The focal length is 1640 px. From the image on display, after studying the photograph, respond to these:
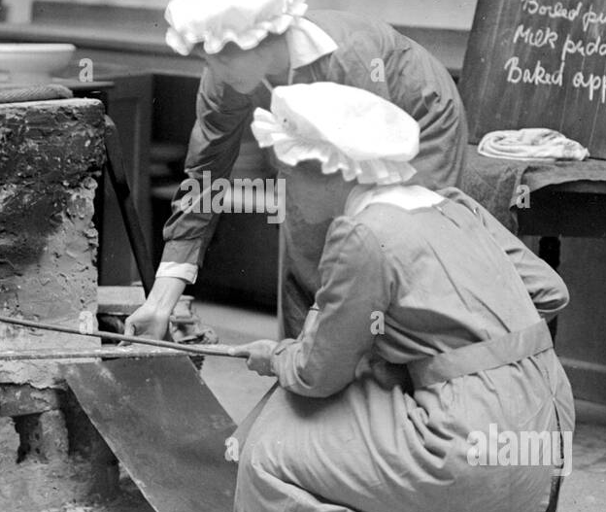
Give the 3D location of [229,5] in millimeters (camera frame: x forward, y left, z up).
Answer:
(3759, 168, 575)

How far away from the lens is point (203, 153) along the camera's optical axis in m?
4.21

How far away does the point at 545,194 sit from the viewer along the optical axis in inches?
192

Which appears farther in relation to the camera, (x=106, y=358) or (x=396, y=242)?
(x=106, y=358)

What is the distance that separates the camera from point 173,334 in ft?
15.5

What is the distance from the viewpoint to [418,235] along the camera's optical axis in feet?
11.6

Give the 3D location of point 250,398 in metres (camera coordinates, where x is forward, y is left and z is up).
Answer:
(5.78, 0.19, -0.50)

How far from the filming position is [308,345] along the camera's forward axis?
3.64 meters

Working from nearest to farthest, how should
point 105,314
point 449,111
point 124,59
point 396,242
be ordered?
point 396,242
point 449,111
point 105,314
point 124,59

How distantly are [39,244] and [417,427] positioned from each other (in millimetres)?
1471

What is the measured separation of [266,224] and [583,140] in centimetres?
197

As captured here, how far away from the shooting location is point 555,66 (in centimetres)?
523

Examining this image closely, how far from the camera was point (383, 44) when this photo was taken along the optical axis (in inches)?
161

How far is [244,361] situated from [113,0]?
2.36m

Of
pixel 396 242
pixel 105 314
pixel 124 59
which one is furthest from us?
pixel 124 59

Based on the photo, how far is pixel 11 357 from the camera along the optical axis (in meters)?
4.34

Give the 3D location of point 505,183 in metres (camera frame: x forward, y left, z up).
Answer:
(4.78, -0.59, 0.21)

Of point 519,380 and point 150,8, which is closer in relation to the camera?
point 519,380

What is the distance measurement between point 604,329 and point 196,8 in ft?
7.86

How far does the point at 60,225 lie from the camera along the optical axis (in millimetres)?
4631

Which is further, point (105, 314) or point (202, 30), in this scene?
point (105, 314)

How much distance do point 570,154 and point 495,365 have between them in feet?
5.06

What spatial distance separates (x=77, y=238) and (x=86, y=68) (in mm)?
1731
